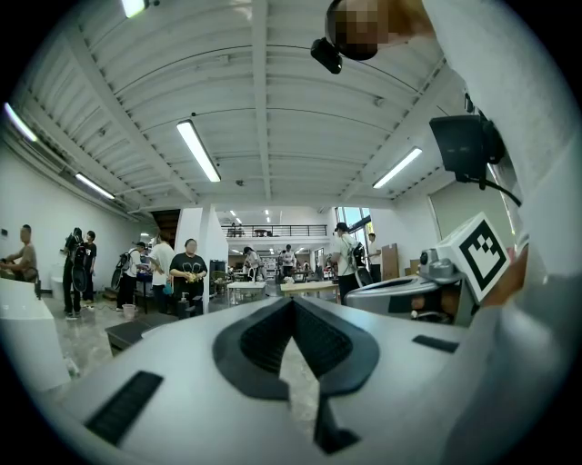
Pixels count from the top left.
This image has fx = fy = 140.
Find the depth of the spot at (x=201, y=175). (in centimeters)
209.5
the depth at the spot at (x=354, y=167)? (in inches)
82.3
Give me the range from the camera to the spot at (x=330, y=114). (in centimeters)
122.2
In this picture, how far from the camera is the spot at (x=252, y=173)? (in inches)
86.4
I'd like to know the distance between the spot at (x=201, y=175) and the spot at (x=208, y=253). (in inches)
61.7
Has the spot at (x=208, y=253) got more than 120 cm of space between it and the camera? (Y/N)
Y
